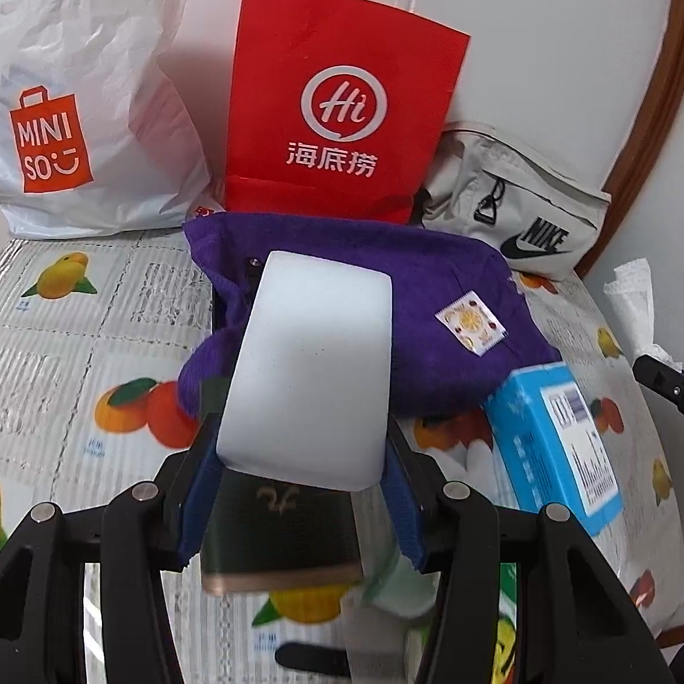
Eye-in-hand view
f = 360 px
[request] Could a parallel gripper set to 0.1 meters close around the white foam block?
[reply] Yes.
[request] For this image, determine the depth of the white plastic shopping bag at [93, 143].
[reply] 0.232 meters.
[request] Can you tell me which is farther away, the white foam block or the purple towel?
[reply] The purple towel.
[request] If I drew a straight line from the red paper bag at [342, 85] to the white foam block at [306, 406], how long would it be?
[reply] 0.317 meters.
